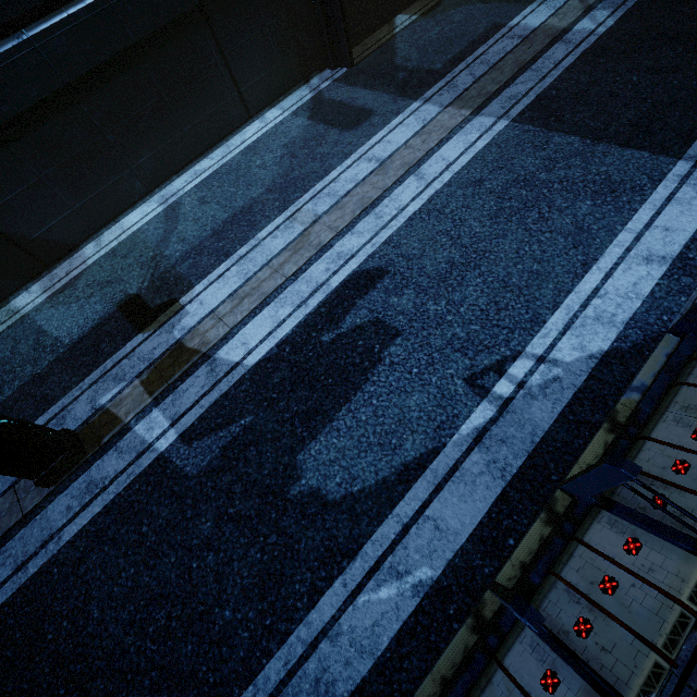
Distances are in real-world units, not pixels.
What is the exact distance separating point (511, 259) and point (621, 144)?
301 centimetres

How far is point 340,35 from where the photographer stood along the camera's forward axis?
8.71 meters

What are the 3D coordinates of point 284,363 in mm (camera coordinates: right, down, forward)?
(-928, 214, 5078)

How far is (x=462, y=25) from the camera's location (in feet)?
29.6

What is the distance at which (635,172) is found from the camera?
17.6ft

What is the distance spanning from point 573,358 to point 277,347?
12.9 feet

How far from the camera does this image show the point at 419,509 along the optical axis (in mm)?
3756

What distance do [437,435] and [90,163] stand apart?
28.4ft

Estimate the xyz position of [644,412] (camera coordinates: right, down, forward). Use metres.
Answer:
(3.04, 0.65, 3.58)

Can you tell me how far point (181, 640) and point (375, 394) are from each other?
3348 mm

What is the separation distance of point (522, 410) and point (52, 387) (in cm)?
725

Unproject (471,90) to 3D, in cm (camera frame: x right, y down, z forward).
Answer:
(261, -549, 742)

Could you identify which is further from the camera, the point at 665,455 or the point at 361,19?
the point at 361,19

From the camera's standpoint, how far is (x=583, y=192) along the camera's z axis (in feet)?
17.7

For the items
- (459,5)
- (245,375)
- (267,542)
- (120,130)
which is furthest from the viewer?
(459,5)

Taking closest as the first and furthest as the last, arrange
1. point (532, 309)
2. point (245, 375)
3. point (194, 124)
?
1. point (532, 309)
2. point (245, 375)
3. point (194, 124)

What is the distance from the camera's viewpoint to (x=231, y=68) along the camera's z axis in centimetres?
812

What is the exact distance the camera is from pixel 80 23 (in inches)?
236

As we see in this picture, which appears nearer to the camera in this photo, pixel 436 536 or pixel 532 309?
pixel 436 536

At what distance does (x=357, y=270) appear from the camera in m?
5.65

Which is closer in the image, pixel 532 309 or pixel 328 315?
pixel 532 309

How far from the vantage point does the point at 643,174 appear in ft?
17.4

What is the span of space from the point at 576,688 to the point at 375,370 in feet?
10.9
